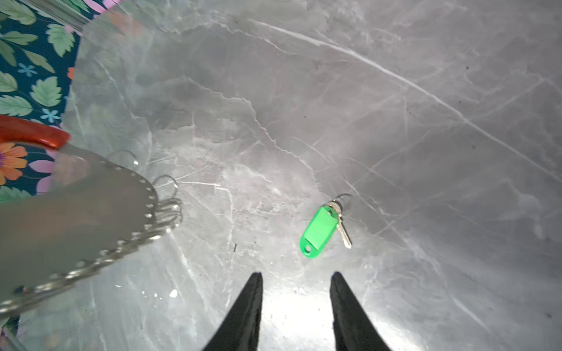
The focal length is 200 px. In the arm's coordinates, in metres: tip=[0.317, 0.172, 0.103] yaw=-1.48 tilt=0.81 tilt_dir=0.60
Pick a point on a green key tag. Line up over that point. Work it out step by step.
Green key tag: at (323, 225)
Going straight down, the gripper lands at: (338, 251)
Offset right in the image ≈ -0.011 m
Offset up in the image ≈ 0.020 m
Image right, in the arm's axes = (cos(yaw), sin(yaw)) = (cos(-1.48), sin(-1.48)) = (0.091, -0.996)
Image up, in the arm's axes = (-sin(yaw), cos(yaw)) = (0.996, 0.091)
Move = offset right · image right + offset up · image up = -0.011 · (0.091, -0.996) + 0.020 · (0.996, 0.091) = (0.019, 0.013) m
New position = tip + move = (0.317, 0.172) + (0.019, 0.013) = (0.336, 0.185) m
Length of the move = √(0.019² + 0.013²) = 0.023 m
Lined up to begin with (within 0.02 m)? 0.023 ≥ 0.02, so no
